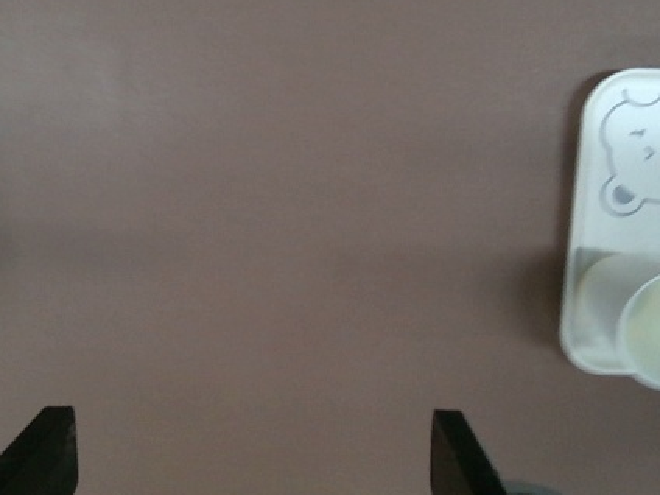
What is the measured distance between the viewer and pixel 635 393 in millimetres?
483

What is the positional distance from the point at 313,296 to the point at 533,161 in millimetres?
188

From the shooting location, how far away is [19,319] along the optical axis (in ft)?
1.500

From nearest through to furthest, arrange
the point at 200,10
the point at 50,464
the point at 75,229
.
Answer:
1. the point at 50,464
2. the point at 200,10
3. the point at 75,229

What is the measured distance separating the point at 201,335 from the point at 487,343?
0.219m

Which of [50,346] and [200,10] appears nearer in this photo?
[200,10]

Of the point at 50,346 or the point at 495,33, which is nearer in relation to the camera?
the point at 495,33

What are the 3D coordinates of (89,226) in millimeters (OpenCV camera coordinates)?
(-181, -16, 443)

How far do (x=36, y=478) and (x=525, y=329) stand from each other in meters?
0.401

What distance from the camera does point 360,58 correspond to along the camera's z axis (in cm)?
42.3

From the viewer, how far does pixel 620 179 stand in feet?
1.455

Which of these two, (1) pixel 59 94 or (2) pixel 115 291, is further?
(2) pixel 115 291

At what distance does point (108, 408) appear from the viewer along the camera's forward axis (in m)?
0.475

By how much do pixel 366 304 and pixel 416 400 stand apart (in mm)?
87

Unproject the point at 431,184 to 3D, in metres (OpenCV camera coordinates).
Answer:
(0.074, -0.046, 0.443)

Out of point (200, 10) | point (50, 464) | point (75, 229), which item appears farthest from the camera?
point (75, 229)

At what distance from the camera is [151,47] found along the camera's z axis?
417 mm

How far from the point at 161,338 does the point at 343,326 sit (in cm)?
14.1

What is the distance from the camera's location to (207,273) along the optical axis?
1.487ft

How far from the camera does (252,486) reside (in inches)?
19.35

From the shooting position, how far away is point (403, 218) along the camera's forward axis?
0.448 metres

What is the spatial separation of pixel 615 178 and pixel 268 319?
27.4 cm

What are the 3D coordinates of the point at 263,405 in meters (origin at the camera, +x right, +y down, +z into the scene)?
(-0.052, 0.123, 0.477)
